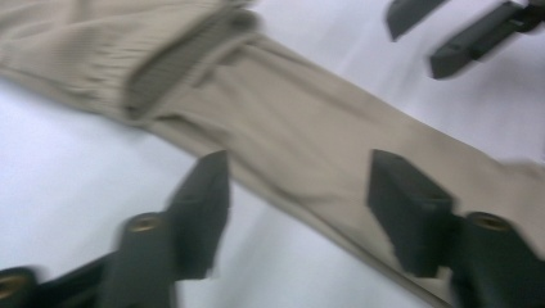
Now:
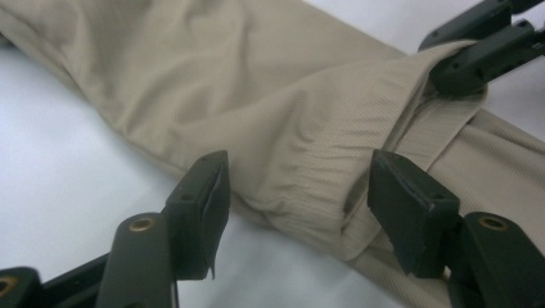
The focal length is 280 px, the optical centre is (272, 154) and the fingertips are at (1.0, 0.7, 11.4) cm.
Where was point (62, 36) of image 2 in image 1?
out of view
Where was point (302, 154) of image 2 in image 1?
[104, 56]
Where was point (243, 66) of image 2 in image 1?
[83, 8]
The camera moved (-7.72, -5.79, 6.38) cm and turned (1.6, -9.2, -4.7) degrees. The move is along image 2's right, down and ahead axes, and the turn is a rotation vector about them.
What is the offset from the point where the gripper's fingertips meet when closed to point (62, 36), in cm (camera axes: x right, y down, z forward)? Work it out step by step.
In image 1: out of view, so can't triangulate
Depth by eye ≈ 15.8 cm
Right of the camera ≈ -12.0 cm
Down from the camera ≈ -6.7 cm
Offset = (right, down, depth) - fingertips = (-12.0, -6.7, 15.8) - (1.0, 0.7, 11.4) = (-13.0, -7.4, 4.4) cm
Between the fingers? no
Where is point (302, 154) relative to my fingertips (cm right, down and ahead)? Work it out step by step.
In image 1: (104, 56)
Lens distortion: small
Without the rotation = (104, 56) rotated by (-1.6, 9.2, 4.7) degrees = (169, 61)
Shift in x = 169 - 302 = -133 px
Pixels from centre = 169 - 272 = -103 px
Depth = (focal length * move right - pixels from centre * move ahead) / shift = (280 * (-7.72) - (-103) * 6.38) / (-133) = (-2161.6 - (-657.14)) / (-133) = -1504.46 / (-133) = 11.3 cm
Right of the camera = (x - centre x) * depth / focal length = (302 - 272) * 11.3 / 280 = 1.2 cm
Down from the camera = (y - centre y) * depth / focal length = (154 - 154) * 11.3 / 280 = 0.0 cm
Offset = (right, down, depth) - fingertips = (1.2, 0.0, 11.3) - (1.0, 0.7, 11.4) = (0.2, -0.7, -0.1) cm
Between the fingers? yes
